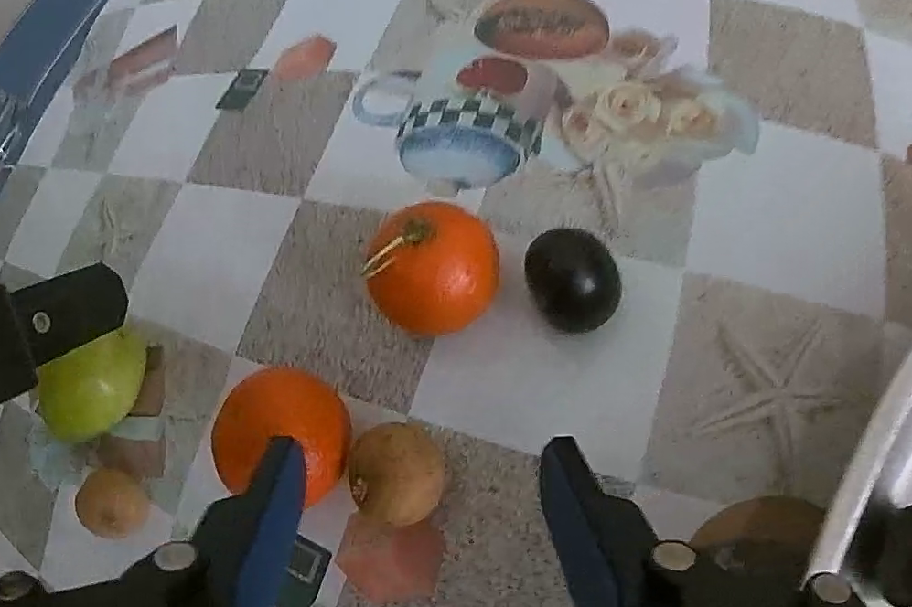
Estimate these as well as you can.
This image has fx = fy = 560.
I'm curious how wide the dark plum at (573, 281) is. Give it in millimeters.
24

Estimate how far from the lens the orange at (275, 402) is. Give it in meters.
0.140

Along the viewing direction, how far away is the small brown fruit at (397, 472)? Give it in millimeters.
133

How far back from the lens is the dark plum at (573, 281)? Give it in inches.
5.4

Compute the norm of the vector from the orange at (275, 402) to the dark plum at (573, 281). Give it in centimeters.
8.1

